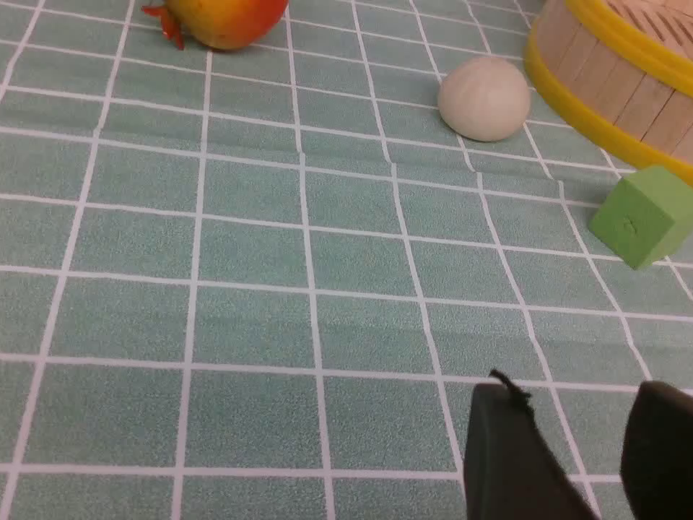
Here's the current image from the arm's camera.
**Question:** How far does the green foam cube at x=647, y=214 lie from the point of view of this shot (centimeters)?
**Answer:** approximately 32.0cm

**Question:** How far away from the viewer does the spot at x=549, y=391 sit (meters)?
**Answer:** approximately 0.263m

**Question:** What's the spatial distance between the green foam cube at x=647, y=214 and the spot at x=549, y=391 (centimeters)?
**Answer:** approximately 11.2cm

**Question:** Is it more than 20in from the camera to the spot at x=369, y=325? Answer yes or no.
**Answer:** no

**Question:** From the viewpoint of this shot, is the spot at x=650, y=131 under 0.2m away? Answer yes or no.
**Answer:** no

